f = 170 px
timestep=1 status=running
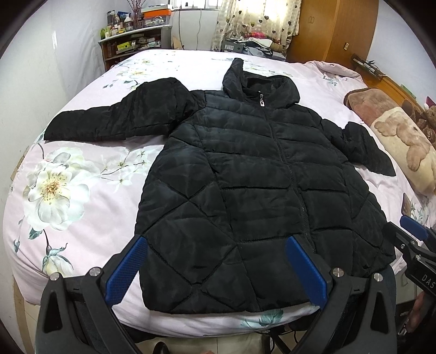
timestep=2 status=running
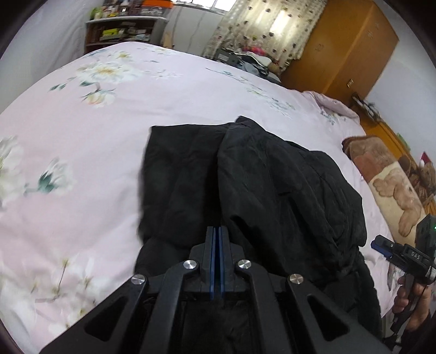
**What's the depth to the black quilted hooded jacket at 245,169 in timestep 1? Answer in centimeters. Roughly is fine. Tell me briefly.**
Maybe 27 centimetres.

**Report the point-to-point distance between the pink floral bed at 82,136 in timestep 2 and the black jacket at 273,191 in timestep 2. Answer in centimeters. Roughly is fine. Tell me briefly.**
Approximately 29 centimetres.

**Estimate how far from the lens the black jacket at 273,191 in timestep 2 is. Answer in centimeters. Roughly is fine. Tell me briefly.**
Around 18 centimetres.

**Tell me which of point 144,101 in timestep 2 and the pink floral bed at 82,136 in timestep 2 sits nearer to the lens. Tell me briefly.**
Closer: the pink floral bed at 82,136 in timestep 2

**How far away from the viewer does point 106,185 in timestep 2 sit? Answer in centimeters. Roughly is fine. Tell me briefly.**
About 18 centimetres from the camera.

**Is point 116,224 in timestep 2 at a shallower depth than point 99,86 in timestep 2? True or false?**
true

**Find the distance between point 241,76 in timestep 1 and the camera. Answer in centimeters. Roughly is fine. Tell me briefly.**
Around 45 centimetres.

